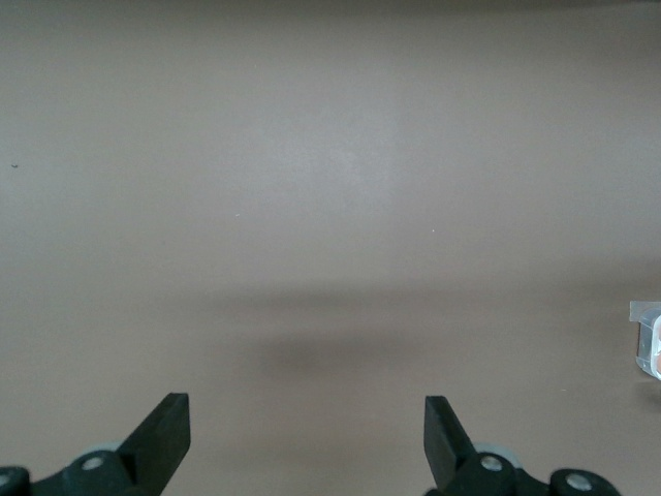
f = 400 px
Report the depth value at the spot at pixel (144, 138). (in inches) Answer in a sentence.
The camera is 21.5 in from the spot at pixel (144, 138).

Check whether the distance from the camera to the spot at pixel (282, 96) exceeds 30 in.
nope

Give the 3D distance separating the spot at pixel (95, 28) and the spot at pixel (509, 297). (in inches) Tell me briefly.
Best guess: 26.7 in.

